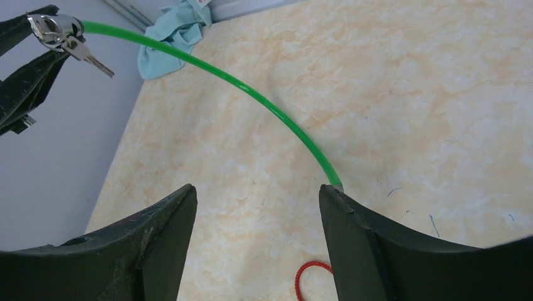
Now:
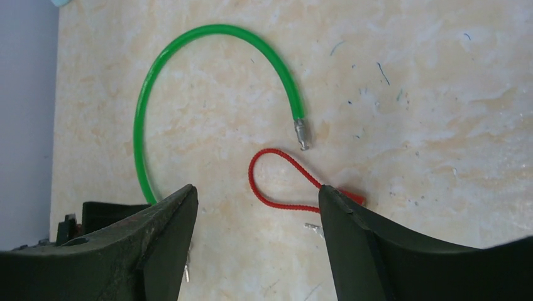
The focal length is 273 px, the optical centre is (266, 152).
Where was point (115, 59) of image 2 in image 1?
[184, 136]
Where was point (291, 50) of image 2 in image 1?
[352, 181]
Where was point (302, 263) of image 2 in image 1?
out of view
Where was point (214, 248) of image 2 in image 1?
out of view
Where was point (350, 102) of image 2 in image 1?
hidden
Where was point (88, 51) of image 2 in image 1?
[161, 122]
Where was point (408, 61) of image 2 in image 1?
[457, 221]
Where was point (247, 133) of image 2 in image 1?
[299, 240]
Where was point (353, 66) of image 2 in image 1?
[407, 211]
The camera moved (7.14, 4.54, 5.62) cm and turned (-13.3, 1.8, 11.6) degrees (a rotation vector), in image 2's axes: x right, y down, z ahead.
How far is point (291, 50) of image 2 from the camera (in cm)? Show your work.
In image 1: (352, 181)
Lens distortion: small
Without the rotation = (352, 181) rotated by (13.3, -1.8, -11.6) degrees = (341, 101)
Shift in y = 101 − 50 = 51 px
Pixels from centre = 101 − 152 = -51 px
Depth = (focal length × move down − pixels from centre × move ahead) / shift = (273 × 4.54 − (-51) × 5.62) / 51 = (1239.42 − (-286.62)) / 51 = 1526.04 / 51 = 29.9 cm
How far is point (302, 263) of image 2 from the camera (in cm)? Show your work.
In image 1: out of view, so can't triangulate
Depth by eye ≈ 28.9 cm
